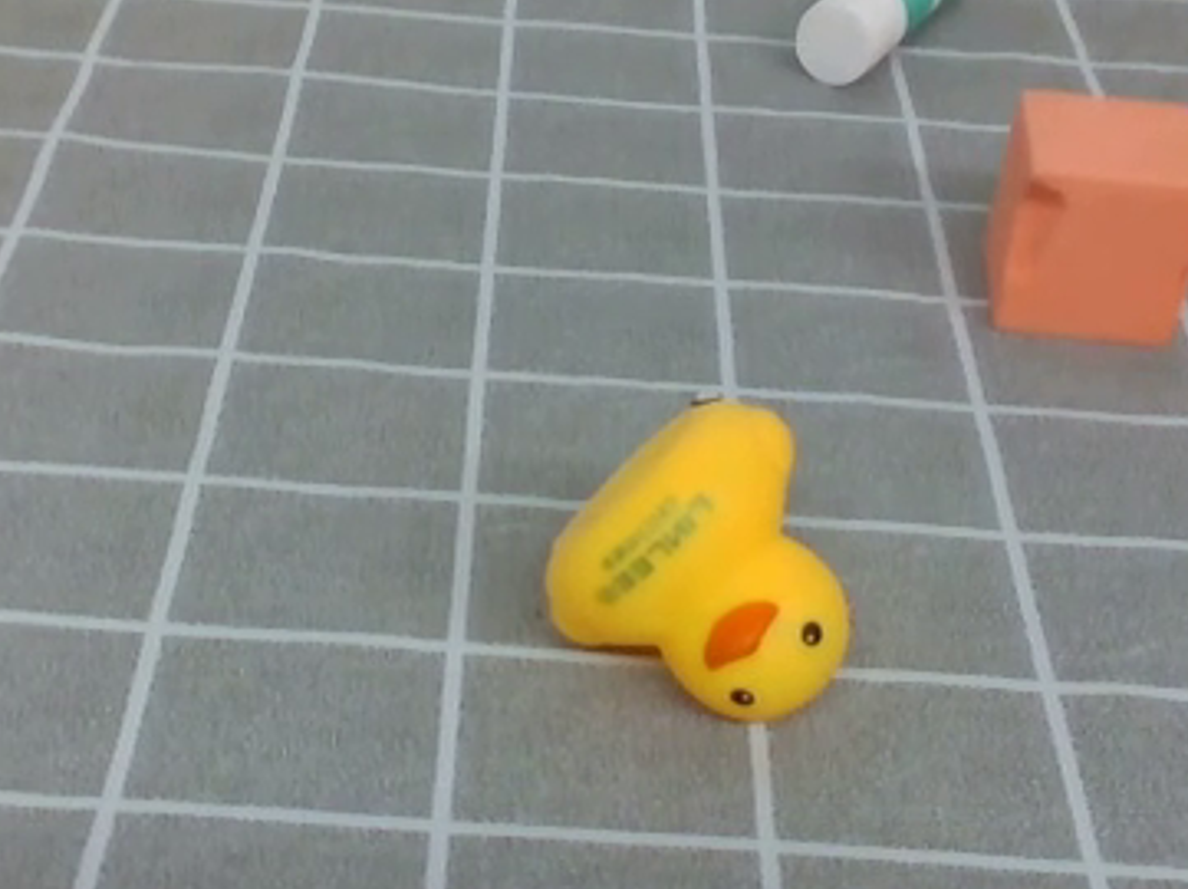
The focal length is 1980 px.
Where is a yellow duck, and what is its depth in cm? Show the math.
Position in the image: (672, 564)
Endpoints: (598, 491), (847, 612)
Size in the image = sqrt((847 - 598)^2 + (612 - 491)^2) = 277 px
Physical size ≈ 4.3 cm
Depth = focal length * physical size / size in the image = 1980 * 4.3 / 277 = 30.7 cm
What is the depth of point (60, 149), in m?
0.44
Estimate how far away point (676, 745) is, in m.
0.31
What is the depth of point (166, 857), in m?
0.29
